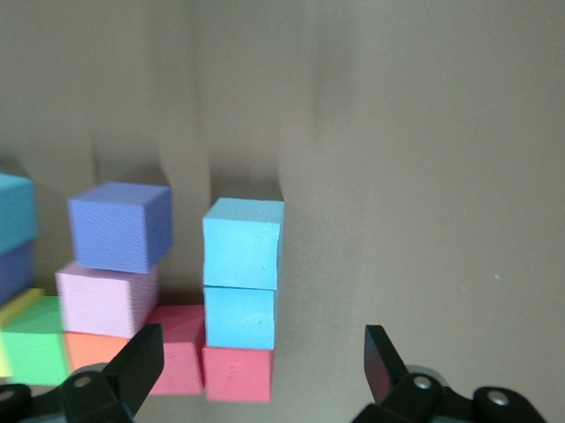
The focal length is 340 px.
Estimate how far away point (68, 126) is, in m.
0.308
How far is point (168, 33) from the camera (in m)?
0.280
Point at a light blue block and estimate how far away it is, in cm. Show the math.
Pixel: (240, 313)
Edge pixels: (206, 316), (275, 320)
Size in the image = √((275 − 206)² + (320 − 316)²) = 69 px
Physical size ≈ 5.9 cm
Distance = focal length × physical size / size in the image = 340 × 5.9 / 69 = 29.1 cm
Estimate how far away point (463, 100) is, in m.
0.285
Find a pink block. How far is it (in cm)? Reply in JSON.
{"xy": [110, 303], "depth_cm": 29.4}
